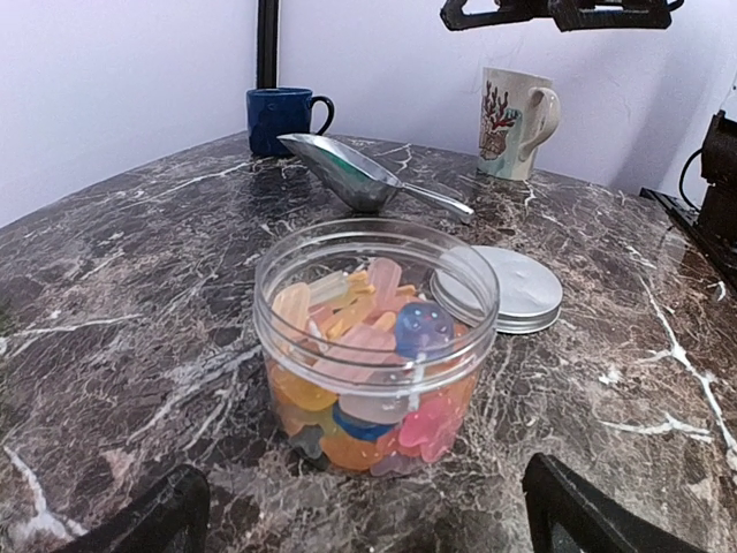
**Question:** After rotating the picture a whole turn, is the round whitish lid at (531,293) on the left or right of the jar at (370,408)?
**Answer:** Right

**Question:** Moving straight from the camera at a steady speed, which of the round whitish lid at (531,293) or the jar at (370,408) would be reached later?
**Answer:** The round whitish lid

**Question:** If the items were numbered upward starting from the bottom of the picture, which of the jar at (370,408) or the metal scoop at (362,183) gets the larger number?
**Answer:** The metal scoop

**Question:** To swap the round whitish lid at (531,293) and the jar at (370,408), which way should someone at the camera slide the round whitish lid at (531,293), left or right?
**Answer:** Left

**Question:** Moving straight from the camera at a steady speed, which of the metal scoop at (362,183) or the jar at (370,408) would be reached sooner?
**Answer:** The jar

